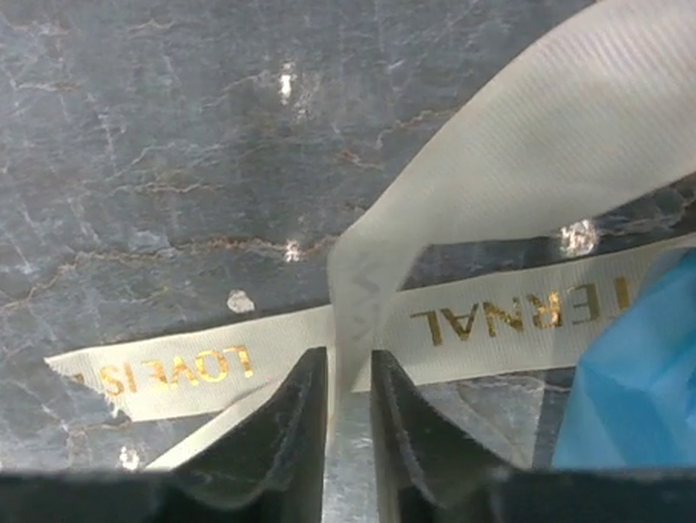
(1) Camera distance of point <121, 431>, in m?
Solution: 0.184 m
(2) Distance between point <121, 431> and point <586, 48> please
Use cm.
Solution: 16.5 cm
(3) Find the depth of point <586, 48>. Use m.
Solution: 0.084 m
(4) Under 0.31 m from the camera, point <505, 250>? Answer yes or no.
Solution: yes
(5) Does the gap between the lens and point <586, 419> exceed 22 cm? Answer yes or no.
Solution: no
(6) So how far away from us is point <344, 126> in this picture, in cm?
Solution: 14.0 cm
